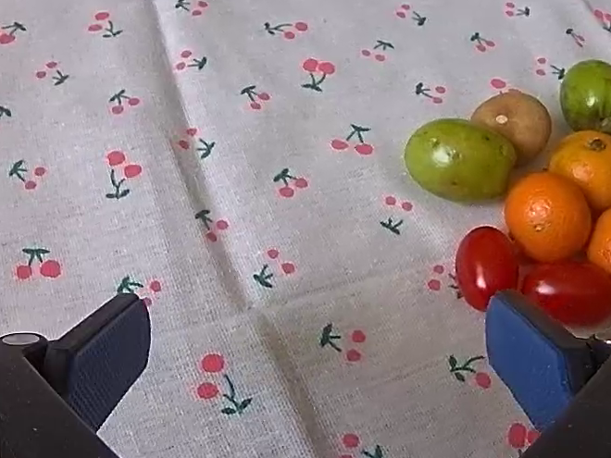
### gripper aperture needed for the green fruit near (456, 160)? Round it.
4 cm

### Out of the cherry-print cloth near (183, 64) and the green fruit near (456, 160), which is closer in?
the green fruit

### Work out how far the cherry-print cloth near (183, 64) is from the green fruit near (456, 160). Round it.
11 cm

